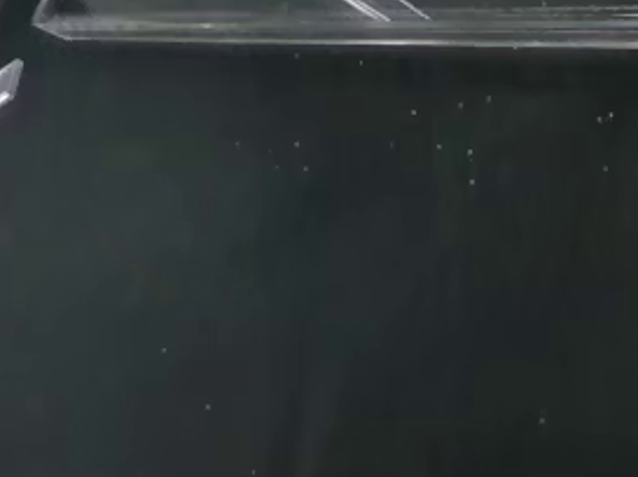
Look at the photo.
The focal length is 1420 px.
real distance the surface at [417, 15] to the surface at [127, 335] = 12 cm.
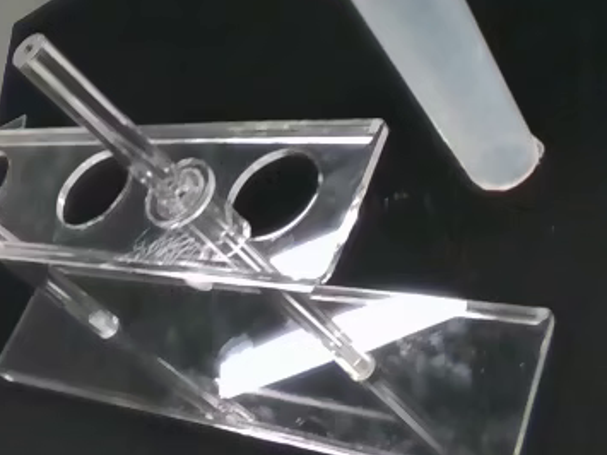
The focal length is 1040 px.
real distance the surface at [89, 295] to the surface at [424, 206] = 26 cm.
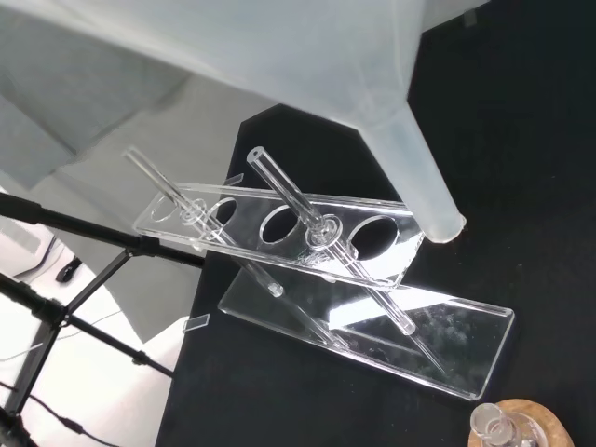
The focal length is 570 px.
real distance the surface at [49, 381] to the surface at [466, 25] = 202 cm.
